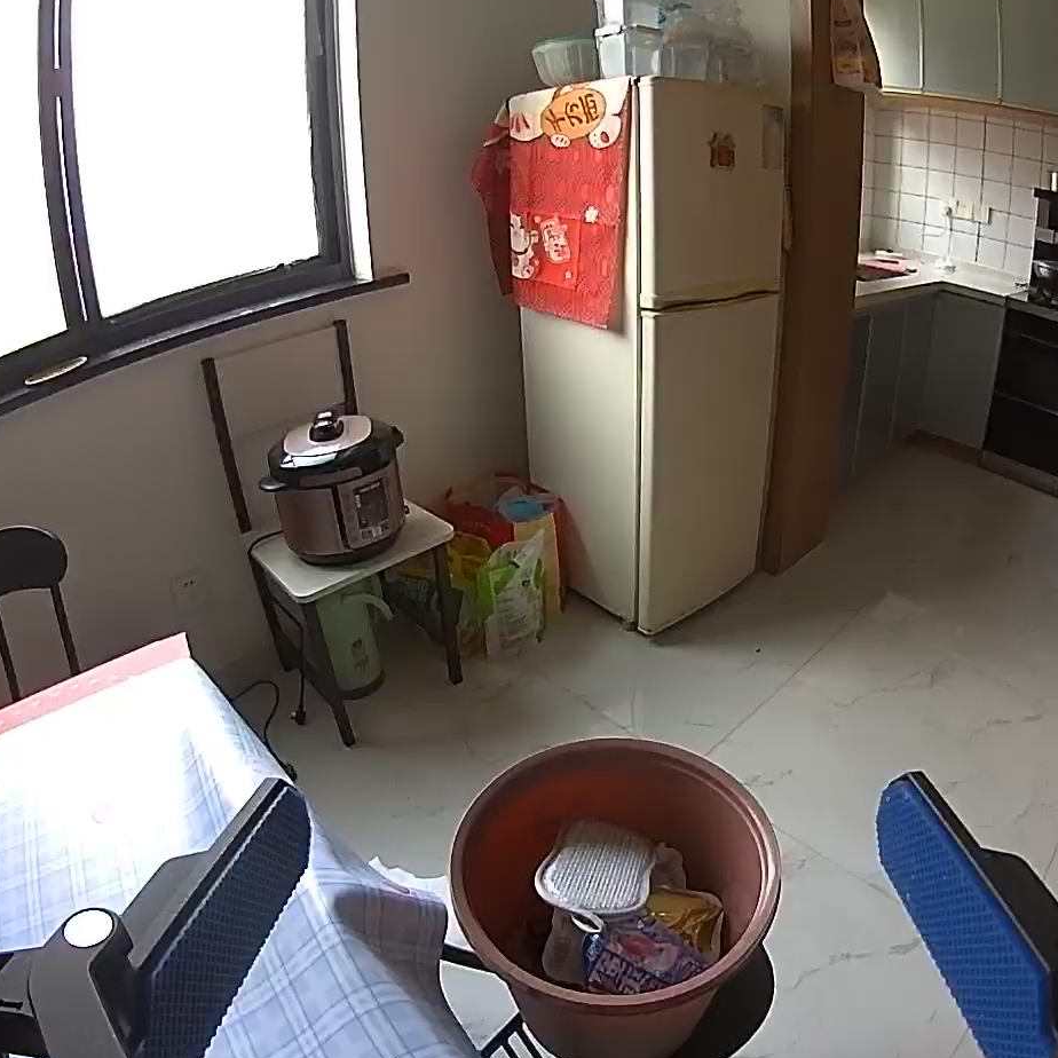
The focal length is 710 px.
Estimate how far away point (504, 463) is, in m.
2.066
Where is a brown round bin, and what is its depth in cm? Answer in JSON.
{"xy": [657, 790], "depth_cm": 62.3}
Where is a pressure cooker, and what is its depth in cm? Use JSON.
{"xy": [333, 471], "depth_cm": 128.0}
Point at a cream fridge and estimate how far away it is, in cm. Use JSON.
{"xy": [650, 413], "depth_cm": 152.2}
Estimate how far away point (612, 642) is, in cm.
186.7
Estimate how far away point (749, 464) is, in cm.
184.7
